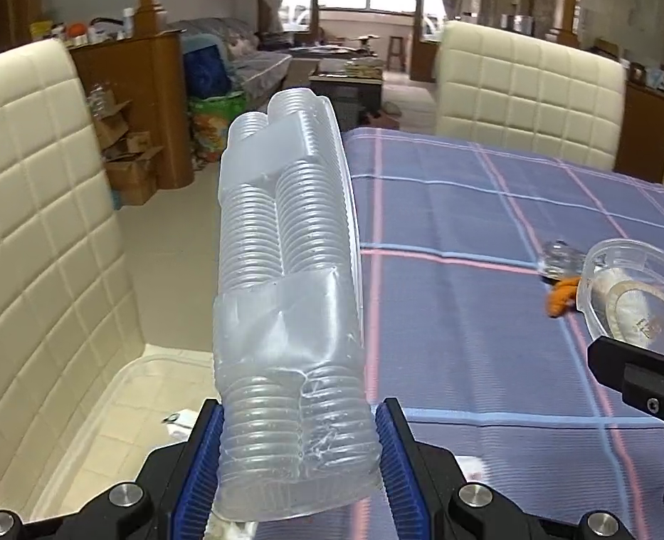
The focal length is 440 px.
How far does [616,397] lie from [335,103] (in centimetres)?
326.1

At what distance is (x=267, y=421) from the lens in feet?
0.36

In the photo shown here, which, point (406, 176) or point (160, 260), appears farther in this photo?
point (160, 260)

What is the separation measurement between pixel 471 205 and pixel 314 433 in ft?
1.30

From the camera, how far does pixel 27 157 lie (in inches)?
14.79

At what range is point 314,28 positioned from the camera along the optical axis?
17.538 ft

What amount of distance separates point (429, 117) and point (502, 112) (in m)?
3.30

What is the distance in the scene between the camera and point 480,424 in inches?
8.78

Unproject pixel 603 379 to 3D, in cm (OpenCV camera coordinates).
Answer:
(9.6, 3.6, 12.9)

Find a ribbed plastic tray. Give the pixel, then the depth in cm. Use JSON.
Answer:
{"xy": [288, 280], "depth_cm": 13.6}

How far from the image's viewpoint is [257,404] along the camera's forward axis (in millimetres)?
112

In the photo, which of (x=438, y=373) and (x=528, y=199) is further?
(x=528, y=199)

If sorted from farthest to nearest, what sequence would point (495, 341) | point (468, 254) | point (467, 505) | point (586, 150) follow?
point (586, 150) > point (468, 254) > point (495, 341) > point (467, 505)

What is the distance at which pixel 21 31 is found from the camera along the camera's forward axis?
5.586ft

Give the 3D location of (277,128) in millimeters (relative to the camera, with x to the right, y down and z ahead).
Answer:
(-22, -60, 178)

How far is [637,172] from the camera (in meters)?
1.85

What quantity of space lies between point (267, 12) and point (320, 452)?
20.412 feet

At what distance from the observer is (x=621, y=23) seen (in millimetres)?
1847
